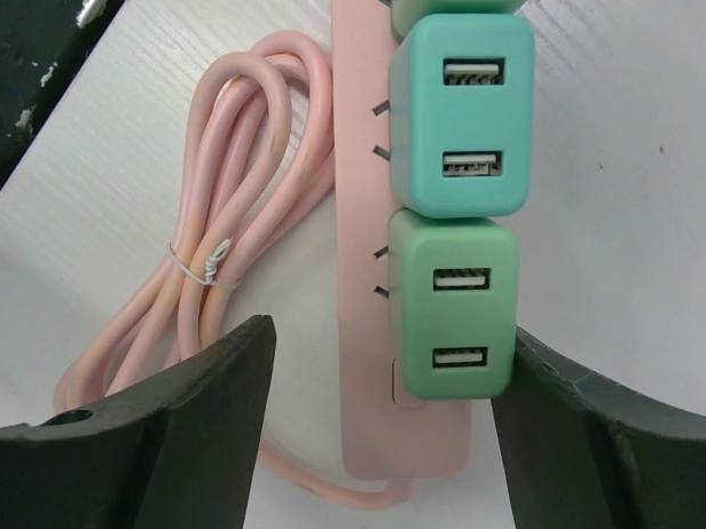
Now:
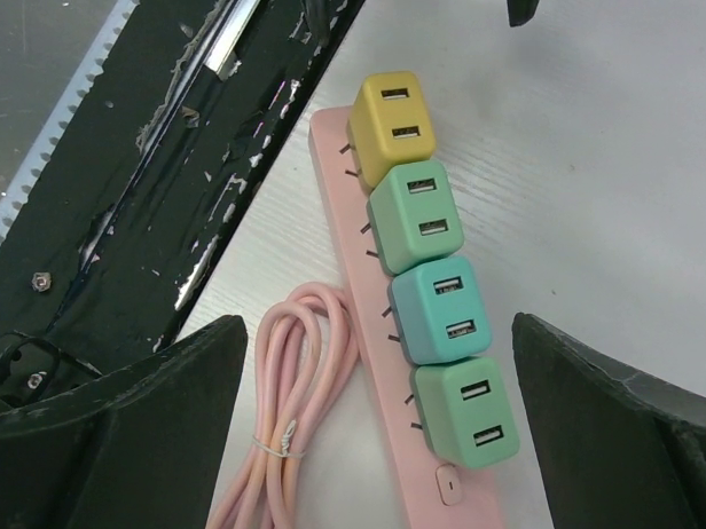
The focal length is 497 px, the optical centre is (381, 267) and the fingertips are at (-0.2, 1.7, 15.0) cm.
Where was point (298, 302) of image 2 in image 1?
[266, 61]
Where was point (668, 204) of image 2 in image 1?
out of view
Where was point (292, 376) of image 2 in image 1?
[238, 173]
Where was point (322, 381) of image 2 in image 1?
[280, 194]
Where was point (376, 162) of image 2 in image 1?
out of view
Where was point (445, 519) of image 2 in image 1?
[392, 419]
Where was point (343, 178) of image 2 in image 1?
out of view
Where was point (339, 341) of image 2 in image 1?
[318, 139]
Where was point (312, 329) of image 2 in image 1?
[279, 109]
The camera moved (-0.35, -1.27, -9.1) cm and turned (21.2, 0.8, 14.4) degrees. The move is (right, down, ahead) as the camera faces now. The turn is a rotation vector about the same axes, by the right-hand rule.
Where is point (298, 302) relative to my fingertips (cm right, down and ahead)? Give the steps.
In image 1: (266, 61)
Lens distortion: small
Without the rotation = (266, 61) rotated by (-21.2, -0.8, -14.4) degrees = (244, 286)
Shift in x = 244 - 298 = -54 px
Pixels from centre = 244 - 381 = -137 px
Depth = (focal length * move right - pixels from centre * move ahead) / shift = (497 * (-0.35) - (-137) * (-9.1)) / (-54) = (-173.95 - 1246.7) / (-54) = -1420.65 / (-54) = 26.3 cm
Right of the camera = (x - centre x) * depth / focal length = (298 - 381) * 26.3 / 497 = -4.4 cm
Down from the camera = (y - centre y) * depth / focal length = (302 - 267) * 26.3 / 497 = 1.9 cm
Offset = (right, down, depth) - fingertips = (-4.4, 1.9, 26.3) - (-0.2, 1.7, 15.0) = (-4.2, 0.2, 11.3) cm
Between the fingers? no
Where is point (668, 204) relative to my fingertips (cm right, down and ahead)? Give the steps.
In image 1: out of view, so can't triangulate
Depth ≈ 26.9 cm
Right of the camera ≈ 15.7 cm
Down from the camera ≈ -3.5 cm
Offset = (right, down, depth) - fingertips = (15.7, -3.5, 26.9) - (-0.2, 1.7, 15.0) = (15.9, -5.2, 11.9) cm
Between the fingers? no
